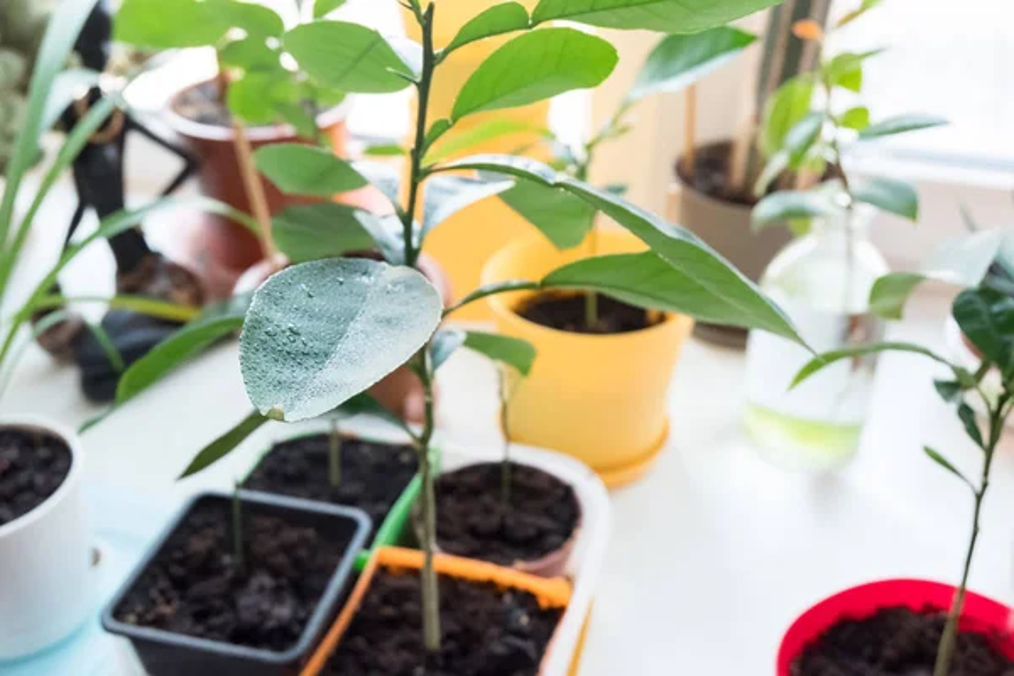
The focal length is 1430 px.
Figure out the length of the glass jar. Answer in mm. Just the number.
141

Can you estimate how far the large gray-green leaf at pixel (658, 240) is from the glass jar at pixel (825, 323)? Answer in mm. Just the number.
302

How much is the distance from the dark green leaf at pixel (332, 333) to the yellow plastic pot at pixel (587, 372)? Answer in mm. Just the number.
317

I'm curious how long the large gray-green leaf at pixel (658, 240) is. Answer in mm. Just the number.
129

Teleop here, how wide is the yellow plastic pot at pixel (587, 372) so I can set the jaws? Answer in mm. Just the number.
108

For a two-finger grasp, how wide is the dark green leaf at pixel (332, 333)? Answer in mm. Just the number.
43

